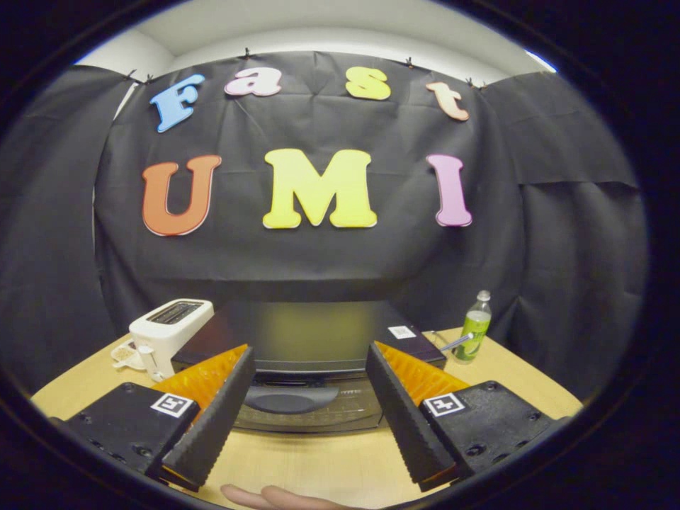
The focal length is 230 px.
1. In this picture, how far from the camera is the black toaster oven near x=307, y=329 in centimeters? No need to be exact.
31 cm.
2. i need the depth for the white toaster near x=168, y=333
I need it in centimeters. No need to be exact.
28 cm.
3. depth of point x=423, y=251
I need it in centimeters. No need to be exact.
70 cm.
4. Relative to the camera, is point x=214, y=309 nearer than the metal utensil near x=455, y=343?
No.
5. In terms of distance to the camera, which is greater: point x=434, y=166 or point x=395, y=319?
Point x=434, y=166.
